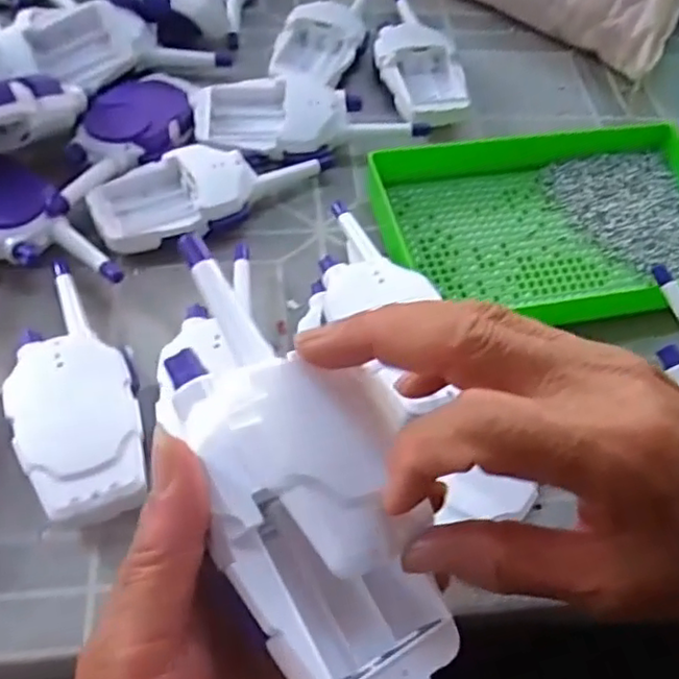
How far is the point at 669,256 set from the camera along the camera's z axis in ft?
1.51

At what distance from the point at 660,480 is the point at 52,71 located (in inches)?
18.37

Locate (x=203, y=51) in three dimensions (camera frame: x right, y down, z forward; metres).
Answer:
(-0.105, -0.222, 0.530)

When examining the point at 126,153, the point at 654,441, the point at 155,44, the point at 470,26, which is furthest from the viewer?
the point at 470,26

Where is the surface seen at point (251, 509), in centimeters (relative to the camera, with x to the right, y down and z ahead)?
(-2.4, 4.7, 18.7)

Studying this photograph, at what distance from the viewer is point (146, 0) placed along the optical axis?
1.644 ft

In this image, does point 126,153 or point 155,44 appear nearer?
point 126,153

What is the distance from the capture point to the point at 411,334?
193 mm

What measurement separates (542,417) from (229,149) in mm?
360

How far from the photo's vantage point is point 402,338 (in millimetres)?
194

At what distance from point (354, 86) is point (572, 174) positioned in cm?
18.3

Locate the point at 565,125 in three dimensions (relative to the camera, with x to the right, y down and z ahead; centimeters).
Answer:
(17.4, -16.4, 52.5)

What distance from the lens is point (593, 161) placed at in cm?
49.7

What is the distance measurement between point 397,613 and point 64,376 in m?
0.23

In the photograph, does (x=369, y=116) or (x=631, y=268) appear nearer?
(x=631, y=268)

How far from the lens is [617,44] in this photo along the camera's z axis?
0.54 meters

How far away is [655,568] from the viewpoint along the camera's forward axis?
0.595 ft

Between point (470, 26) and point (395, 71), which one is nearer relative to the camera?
point (395, 71)

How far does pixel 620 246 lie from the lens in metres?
0.47

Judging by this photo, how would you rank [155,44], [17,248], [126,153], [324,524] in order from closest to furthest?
[324,524] → [17,248] → [126,153] → [155,44]

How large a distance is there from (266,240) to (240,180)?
42mm

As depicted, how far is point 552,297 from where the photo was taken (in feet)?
1.46
